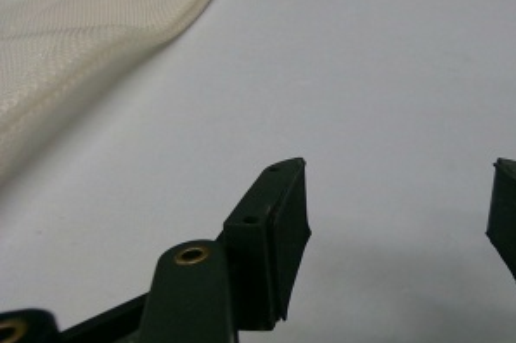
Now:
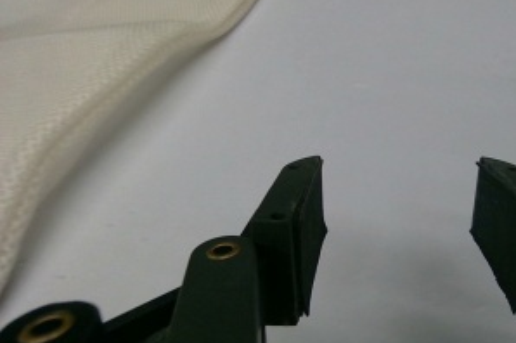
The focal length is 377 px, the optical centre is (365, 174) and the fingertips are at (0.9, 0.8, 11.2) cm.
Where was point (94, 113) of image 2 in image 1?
[23, 118]
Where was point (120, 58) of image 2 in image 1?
[53, 62]
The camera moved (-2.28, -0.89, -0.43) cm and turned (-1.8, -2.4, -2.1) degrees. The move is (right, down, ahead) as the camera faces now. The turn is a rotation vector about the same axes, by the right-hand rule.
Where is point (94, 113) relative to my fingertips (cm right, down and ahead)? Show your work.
Match in image 1: (23, 118)
Lens distortion: small
Corrected for the turn = (23, 118) rotated by (1.8, 2.4, 2.1) degrees = (51, 96)
Parallax in x = 51 - 94 = -43 px
Pixels from centre = 51 - 365 = -314 px
Depth = (focal length * move right - pixels from centre * move ahead) / parallax = (377 * (-2.28) - (-314) * (-0.43)) / (-43) = (-859.56 - 135.02) / (-43) = -994.58 / (-43) = 23.1 cm
Right of the camera: about -16.8 cm
Down from the camera: about -3.8 cm
Offset = (right, down, depth) - fingertips = (-16.8, -3.8, 23.1) - (0.9, 0.8, 11.2) = (-17.7, -4.6, 11.9) cm
Between the fingers? no
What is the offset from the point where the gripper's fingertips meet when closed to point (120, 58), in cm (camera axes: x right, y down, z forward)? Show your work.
Match in image 1: (53, 62)
Lens distortion: small
Corrected for the turn = (53, 62) rotated by (1.8, 2.4, 2.1) degrees = (80, 42)
Parallax in x = 80 - 120 = -40 px
Pixels from centre = 80 - 365 = -285 px
Depth = (focal length * move right - pixels from centre * move ahead) / parallax = (377 * (-2.28) - (-285) * (-0.43)) / (-40) = (-859.56 - 122.55) / (-40) = -982.11 / (-40) = 24.6 cm
Right of the camera: about -16.2 cm
Down from the camera: about -7.7 cm
Offset = (right, down, depth) - fingertips = (-16.2, -7.7, 24.6) - (0.9, 0.8, 11.2) = (-17.1, -8.5, 13.4) cm
Between the fingers? no
